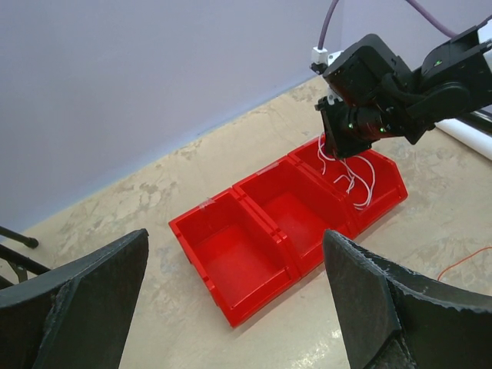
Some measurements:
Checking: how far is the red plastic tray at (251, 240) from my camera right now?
51.3 cm
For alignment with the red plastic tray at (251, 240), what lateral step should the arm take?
right 1.1 cm
